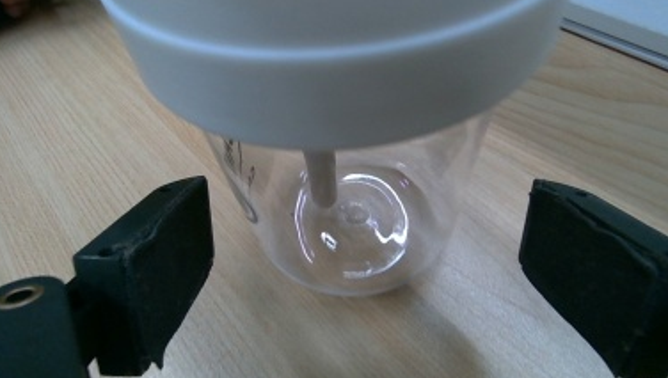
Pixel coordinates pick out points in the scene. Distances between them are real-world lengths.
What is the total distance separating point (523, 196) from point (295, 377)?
107mm

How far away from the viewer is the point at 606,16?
0.625 ft

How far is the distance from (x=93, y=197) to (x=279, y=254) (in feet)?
0.301

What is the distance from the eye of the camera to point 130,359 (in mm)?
65

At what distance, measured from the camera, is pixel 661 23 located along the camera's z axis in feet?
0.598

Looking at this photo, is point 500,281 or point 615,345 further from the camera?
point 500,281

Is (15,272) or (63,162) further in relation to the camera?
(63,162)

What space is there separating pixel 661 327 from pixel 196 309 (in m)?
0.125

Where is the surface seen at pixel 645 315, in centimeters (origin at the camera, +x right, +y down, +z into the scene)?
(5.1, 2.0, 6.2)

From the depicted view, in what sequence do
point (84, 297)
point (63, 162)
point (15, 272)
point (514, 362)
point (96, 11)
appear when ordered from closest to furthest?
point (84, 297) < point (514, 362) < point (15, 272) < point (63, 162) < point (96, 11)

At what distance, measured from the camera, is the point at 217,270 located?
0.143 m

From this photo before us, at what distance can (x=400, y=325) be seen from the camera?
126 mm

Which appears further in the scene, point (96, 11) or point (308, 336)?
point (96, 11)

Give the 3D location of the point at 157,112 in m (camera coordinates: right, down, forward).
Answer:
(-0.091, -0.039, 0.198)

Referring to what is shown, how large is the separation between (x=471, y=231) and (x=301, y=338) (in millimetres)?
72

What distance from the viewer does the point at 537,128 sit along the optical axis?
0.171 m

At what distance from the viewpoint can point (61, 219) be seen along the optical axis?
0.162 meters

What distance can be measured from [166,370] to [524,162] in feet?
0.509

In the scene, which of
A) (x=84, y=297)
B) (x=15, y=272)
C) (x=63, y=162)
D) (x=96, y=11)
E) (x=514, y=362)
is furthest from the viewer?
(x=96, y=11)

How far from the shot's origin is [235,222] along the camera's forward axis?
15.5cm

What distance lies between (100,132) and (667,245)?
0.717 feet

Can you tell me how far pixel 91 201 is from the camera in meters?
0.167

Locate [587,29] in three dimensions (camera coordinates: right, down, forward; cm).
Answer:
(13.4, -8.5, 20.1)
